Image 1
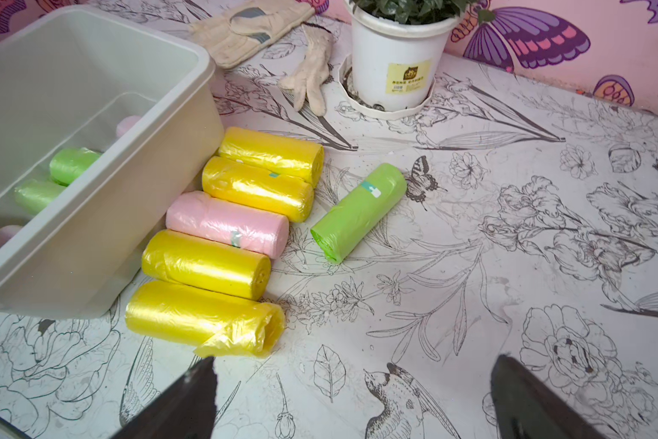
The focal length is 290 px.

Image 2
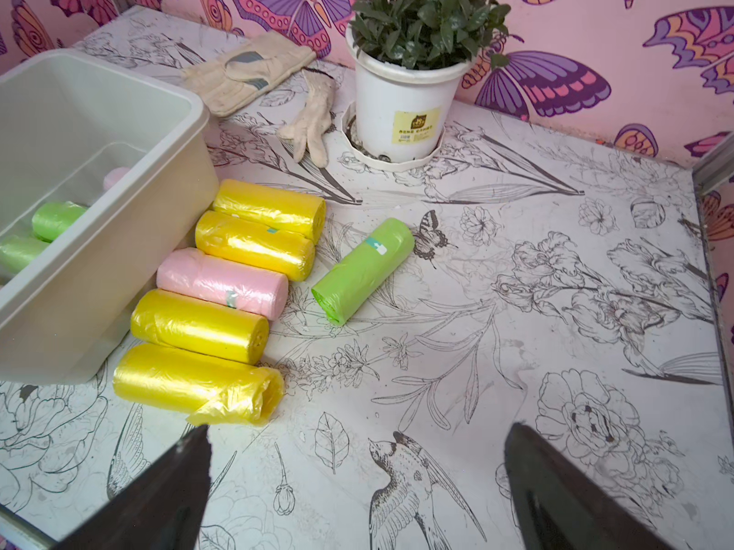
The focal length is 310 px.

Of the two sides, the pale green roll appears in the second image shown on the left.
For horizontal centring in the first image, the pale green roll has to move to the right.
